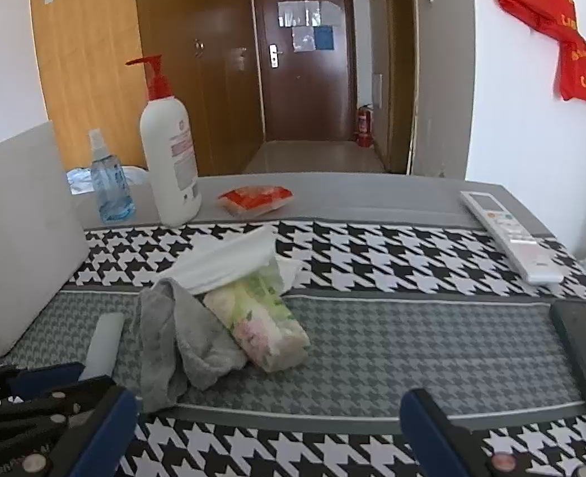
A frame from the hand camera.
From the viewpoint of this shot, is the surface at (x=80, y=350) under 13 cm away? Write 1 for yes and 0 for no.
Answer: 0
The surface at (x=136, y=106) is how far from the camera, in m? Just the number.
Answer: 1.296
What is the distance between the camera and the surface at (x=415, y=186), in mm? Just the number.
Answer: 465
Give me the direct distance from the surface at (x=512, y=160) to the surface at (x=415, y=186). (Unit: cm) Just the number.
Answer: 101.3
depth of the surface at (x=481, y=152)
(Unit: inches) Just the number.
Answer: 45.6
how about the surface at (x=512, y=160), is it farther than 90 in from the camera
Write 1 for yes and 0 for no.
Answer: 0
